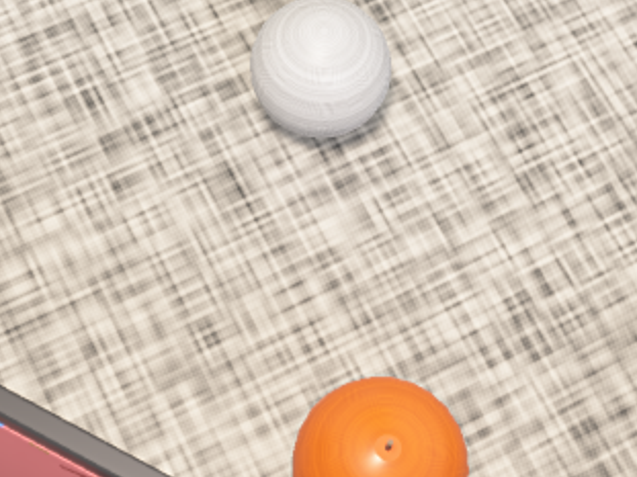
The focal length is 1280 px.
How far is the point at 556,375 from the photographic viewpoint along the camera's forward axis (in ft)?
1.923

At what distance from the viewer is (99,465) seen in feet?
1.191

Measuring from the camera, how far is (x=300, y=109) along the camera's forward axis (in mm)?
579

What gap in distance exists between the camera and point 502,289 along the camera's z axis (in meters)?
0.601

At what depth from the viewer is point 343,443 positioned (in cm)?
50.5

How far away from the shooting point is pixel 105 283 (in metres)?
0.593
